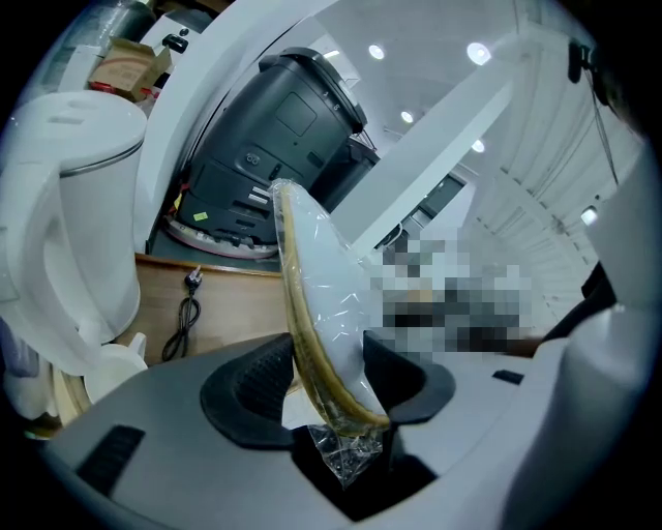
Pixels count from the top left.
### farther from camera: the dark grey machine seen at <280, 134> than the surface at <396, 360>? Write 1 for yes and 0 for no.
1

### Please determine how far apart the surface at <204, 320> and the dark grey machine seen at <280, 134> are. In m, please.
0.681 metres

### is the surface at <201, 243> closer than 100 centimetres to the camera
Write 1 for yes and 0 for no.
1

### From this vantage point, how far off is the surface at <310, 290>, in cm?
10.2 centimetres

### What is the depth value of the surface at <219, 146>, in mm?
447 millimetres

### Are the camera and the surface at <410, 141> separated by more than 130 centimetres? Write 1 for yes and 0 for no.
0

